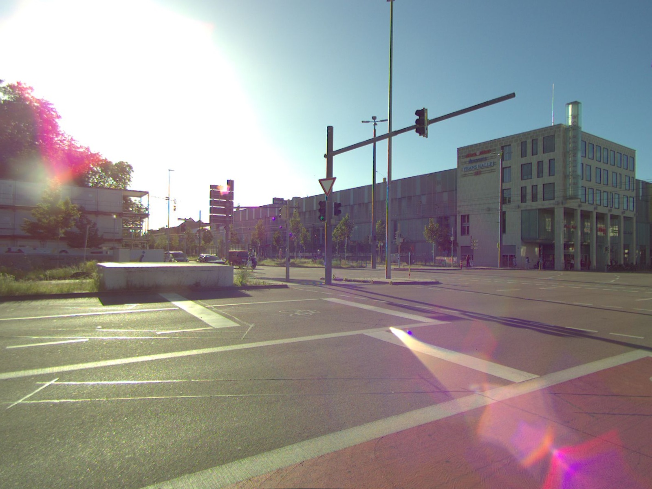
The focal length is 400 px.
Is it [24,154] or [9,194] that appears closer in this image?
[9,194]

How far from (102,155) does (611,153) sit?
285 ft

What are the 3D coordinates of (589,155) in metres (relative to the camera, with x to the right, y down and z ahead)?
(42.89, -13.90, 67.56)

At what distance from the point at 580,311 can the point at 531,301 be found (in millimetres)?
1820

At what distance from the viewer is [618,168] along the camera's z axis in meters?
73.6

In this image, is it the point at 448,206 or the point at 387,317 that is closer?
the point at 387,317

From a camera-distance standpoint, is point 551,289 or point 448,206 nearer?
point 551,289

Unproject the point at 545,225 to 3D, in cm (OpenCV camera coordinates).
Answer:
(3514, -295, 6602)

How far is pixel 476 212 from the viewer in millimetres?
71877

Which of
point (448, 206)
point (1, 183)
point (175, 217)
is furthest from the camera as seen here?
point (448, 206)

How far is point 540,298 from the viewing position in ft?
41.1

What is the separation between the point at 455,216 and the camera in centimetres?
7503

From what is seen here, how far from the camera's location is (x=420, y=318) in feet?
27.4

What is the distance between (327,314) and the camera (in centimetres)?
849

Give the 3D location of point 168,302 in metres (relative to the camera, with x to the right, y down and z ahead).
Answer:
(-3.85, 1.37, 9.58)

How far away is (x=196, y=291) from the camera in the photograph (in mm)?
11787

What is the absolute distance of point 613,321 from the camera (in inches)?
344

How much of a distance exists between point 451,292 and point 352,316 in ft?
19.7

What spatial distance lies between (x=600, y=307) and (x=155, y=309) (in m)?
11.2

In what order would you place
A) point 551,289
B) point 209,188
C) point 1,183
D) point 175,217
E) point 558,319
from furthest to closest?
point 1,183, point 209,188, point 175,217, point 551,289, point 558,319

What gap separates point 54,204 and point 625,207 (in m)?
87.5

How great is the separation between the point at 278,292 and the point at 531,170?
210 feet

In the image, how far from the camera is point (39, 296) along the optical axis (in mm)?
9901
